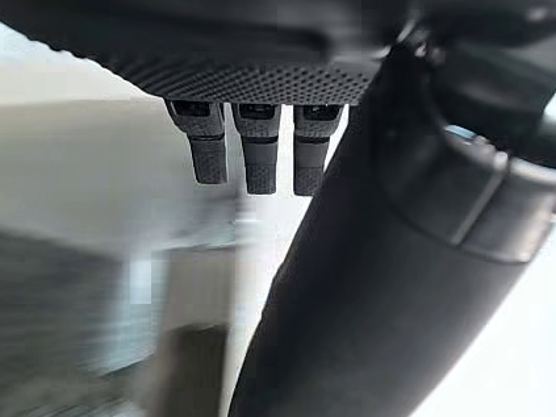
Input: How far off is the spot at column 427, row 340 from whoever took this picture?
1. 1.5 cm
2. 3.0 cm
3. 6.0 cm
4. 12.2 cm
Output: 3
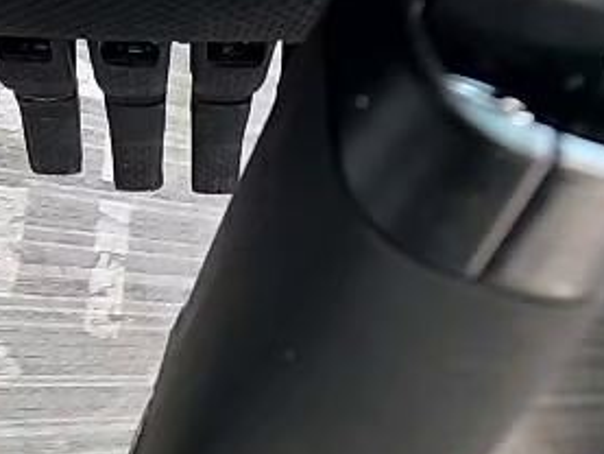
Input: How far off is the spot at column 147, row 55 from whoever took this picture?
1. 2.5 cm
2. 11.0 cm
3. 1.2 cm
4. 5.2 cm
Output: 2
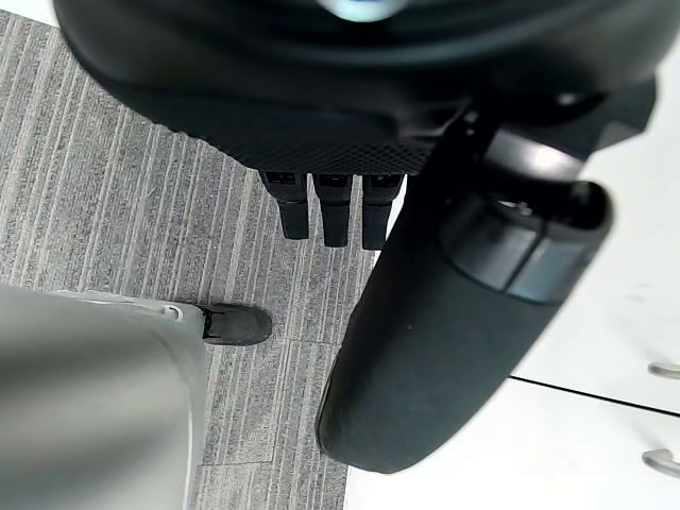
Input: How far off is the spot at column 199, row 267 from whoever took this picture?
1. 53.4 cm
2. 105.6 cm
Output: 1
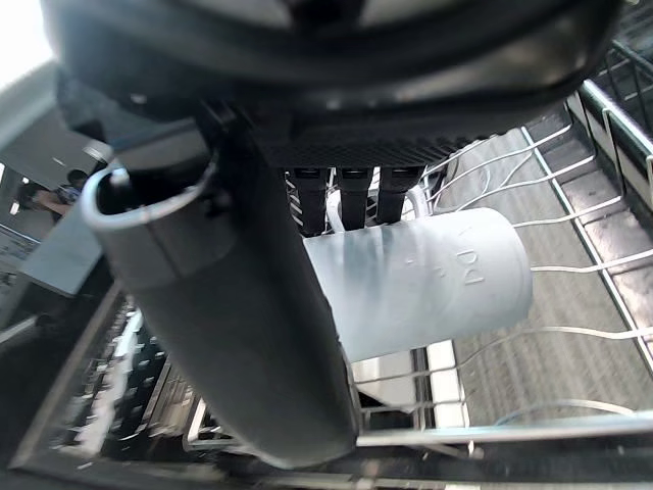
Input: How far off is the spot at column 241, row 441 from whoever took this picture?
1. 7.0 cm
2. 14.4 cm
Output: 1
